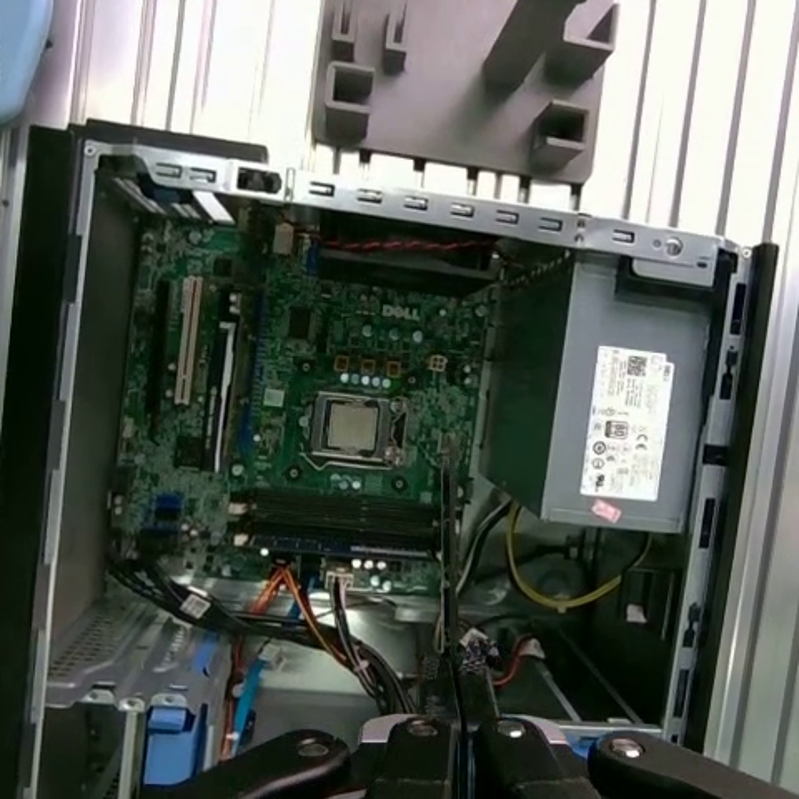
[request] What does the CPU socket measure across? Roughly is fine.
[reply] approximately 0.06 m
